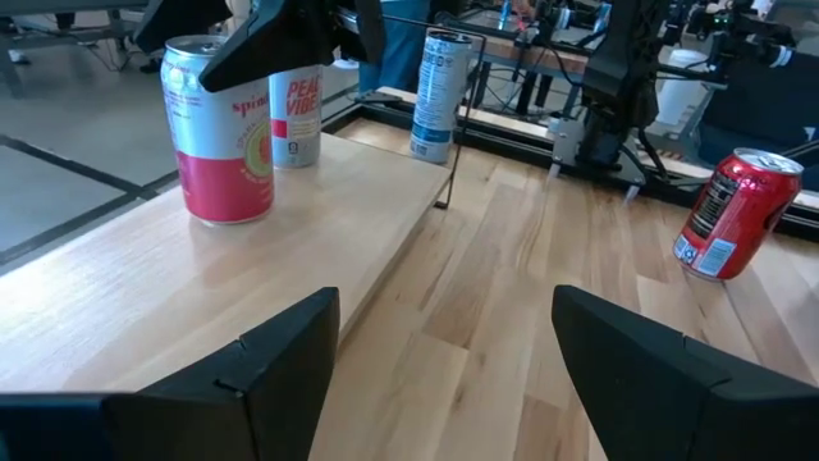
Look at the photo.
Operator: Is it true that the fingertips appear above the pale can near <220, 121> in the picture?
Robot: No.
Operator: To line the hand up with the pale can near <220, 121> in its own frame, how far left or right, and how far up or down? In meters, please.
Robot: Left: 0.133 meters, up: 0.034 meters.
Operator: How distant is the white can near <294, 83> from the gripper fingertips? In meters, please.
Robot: 0.303 meters.
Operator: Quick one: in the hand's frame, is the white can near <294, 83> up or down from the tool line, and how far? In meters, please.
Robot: Up: 0.056 meters.
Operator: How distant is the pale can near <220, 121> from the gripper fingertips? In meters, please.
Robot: 0.221 meters.
